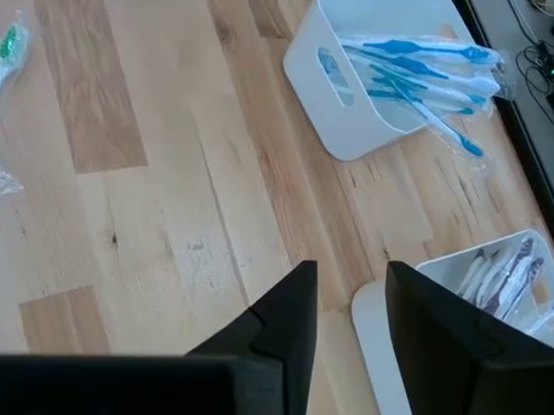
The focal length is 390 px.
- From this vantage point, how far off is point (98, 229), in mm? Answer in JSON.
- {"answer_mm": 269}
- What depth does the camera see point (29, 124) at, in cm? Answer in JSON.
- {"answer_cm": 27.2}
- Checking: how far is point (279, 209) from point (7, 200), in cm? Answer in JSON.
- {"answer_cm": 18.3}
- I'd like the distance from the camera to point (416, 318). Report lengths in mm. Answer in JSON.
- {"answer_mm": 78}
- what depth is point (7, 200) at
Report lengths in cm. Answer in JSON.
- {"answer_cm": 25.3}
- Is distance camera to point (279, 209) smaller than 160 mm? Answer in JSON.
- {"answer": false}
